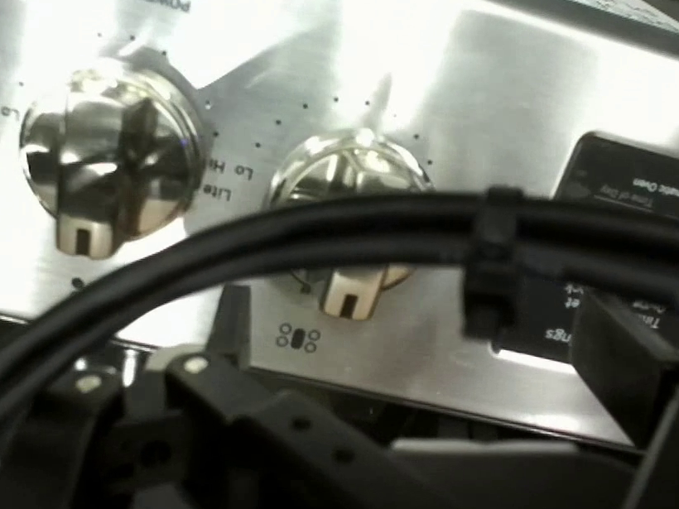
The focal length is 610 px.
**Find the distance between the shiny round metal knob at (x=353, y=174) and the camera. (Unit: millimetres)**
170 mm.

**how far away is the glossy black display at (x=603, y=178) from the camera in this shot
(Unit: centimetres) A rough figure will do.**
20 cm.

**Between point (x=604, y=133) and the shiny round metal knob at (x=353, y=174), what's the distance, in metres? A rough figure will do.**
0.08 m.

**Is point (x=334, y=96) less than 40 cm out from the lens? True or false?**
True.

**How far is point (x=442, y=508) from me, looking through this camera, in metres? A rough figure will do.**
0.08 m.

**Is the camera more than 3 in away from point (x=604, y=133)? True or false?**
True.

